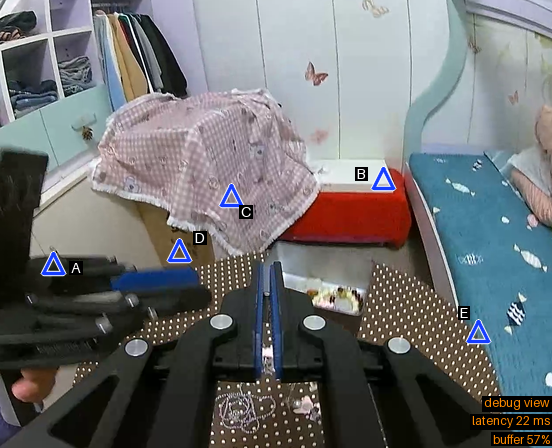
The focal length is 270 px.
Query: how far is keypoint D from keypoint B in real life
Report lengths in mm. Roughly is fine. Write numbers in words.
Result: One thousand forty-eight millimetres.
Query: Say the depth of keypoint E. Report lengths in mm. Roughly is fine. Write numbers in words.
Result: Five hundred twenty-six millimetres.
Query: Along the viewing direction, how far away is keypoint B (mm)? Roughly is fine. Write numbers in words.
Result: One thousand two hundred eighty-eight millimetres.
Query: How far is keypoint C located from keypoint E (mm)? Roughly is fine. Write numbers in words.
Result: Nine hundred forty-one millimetres.
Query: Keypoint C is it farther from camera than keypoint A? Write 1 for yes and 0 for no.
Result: 1
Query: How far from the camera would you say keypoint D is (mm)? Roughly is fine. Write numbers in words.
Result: One thousand one hundred eighty-seven millimetres.
